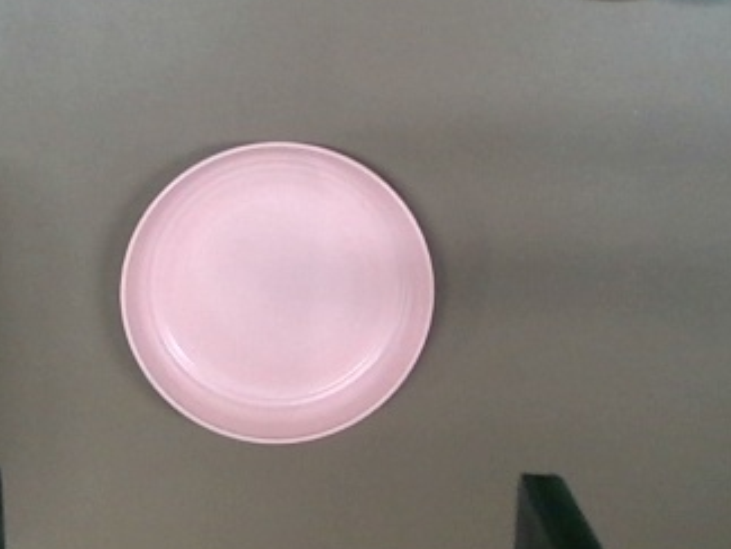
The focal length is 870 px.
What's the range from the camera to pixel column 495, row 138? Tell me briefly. In camera coordinates, pixel column 495, row 138 has a depth of 567 mm.
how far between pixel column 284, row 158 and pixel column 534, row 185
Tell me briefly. The estimated distance from pixel column 534, row 185 to pixel column 284, row 158 is 165 mm.
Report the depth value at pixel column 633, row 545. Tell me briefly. In camera coordinates, pixel column 633, row 545 has a depth of 655 mm.
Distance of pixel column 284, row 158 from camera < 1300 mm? yes
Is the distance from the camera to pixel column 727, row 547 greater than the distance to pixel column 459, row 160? yes
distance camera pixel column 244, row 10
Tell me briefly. Pixel column 244, row 10 appears at a camera distance of 527 mm.
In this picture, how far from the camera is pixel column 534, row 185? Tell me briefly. Pixel column 534, row 185 appears at a camera distance of 578 mm.
